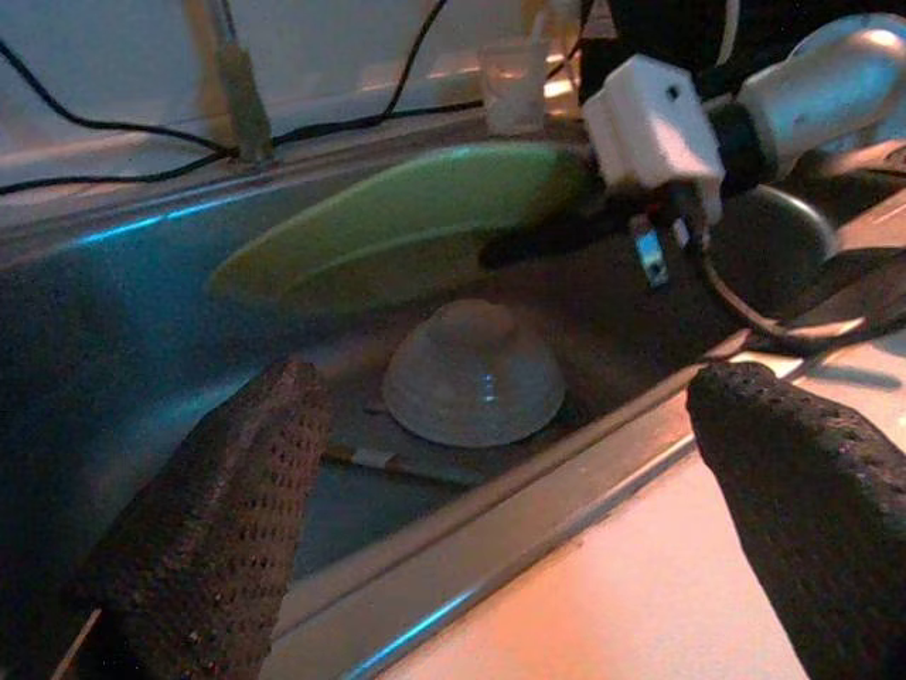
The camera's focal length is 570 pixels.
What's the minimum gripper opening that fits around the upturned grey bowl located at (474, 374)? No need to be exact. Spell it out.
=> One hundred thirty-one millimetres
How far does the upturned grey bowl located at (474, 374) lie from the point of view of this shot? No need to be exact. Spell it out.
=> Four hundred fifty-seven millimetres
